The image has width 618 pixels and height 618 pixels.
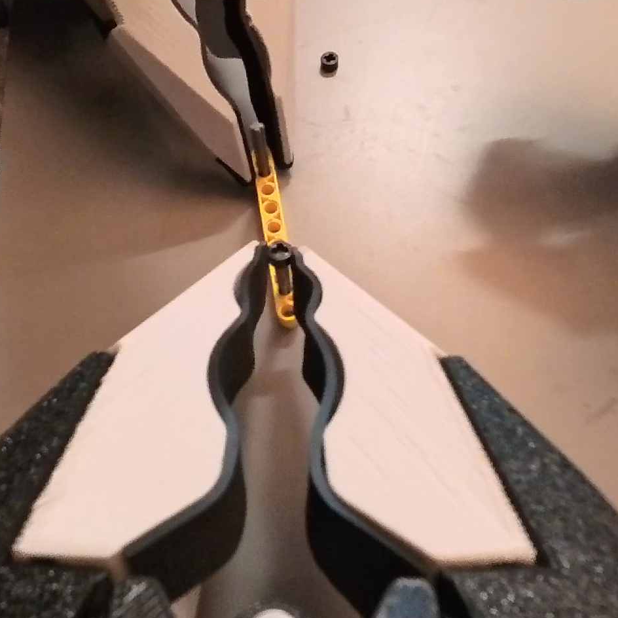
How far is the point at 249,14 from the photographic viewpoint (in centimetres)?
17.1

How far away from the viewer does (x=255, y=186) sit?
7.60 inches

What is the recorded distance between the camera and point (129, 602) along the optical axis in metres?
0.057

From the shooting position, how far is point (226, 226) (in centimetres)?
19.3

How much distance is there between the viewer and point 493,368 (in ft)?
0.560

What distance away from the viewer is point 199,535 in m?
0.068

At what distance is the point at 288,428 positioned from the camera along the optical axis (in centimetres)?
16.4

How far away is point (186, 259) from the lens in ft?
0.619

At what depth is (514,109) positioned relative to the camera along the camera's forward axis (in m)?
0.211
